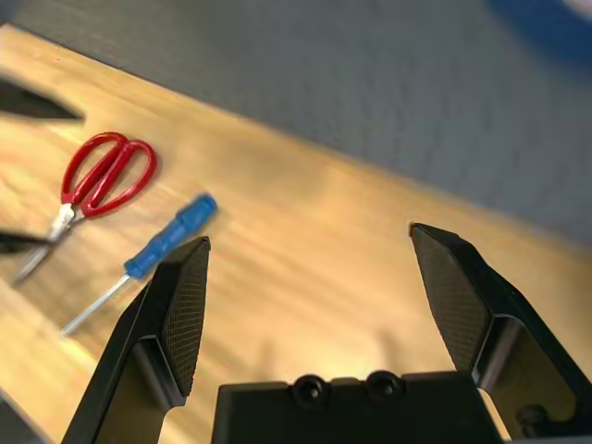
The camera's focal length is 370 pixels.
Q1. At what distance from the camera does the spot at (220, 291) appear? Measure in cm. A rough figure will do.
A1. 27 centimeters or so.

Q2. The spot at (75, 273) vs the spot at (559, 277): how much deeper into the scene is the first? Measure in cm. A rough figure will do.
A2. Roughly 5 centimeters.

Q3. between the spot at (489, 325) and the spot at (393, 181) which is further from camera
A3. The spot at (393, 181) sits farther back.

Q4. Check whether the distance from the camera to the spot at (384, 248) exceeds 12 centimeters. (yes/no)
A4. yes

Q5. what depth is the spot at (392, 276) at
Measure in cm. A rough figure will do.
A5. Its depth is about 26 centimeters.

